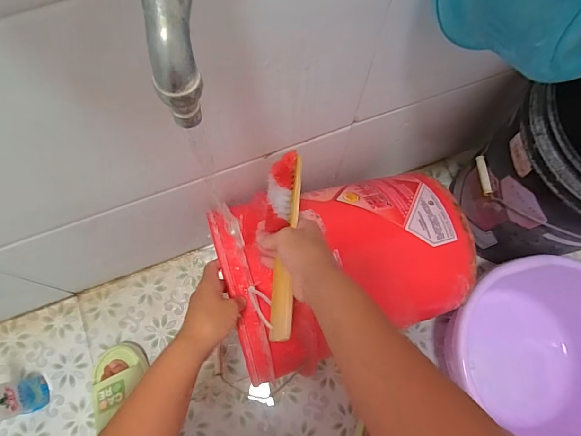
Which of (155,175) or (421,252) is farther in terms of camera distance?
(421,252)

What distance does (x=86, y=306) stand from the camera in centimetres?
76.5

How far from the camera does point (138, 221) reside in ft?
2.734

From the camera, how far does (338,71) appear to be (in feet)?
1.507

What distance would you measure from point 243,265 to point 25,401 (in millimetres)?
550

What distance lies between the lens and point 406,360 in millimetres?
267

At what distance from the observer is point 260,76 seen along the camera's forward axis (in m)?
0.411

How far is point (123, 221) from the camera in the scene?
0.809m

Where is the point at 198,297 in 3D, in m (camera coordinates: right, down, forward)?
(-0.105, 0.092, 0.405)

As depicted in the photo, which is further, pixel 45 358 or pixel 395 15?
pixel 45 358

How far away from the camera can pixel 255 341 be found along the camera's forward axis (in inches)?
18.57

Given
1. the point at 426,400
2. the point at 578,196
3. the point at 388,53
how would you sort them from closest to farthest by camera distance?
1. the point at 426,400
2. the point at 388,53
3. the point at 578,196

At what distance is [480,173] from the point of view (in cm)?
70.0

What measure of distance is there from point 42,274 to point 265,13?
639 mm

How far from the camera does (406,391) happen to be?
0.255m

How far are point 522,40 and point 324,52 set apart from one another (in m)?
0.189

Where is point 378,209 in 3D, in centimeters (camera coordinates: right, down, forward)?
(13.4, -1.0, 56.4)

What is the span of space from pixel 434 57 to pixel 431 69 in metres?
0.030

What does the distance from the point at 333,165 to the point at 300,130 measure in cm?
18.4

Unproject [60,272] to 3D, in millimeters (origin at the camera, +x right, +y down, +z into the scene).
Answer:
(-469, 114, 719)

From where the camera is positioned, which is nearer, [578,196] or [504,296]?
[578,196]

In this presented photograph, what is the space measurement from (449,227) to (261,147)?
12.25 inches

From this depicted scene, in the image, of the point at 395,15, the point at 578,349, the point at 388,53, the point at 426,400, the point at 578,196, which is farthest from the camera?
the point at 578,349
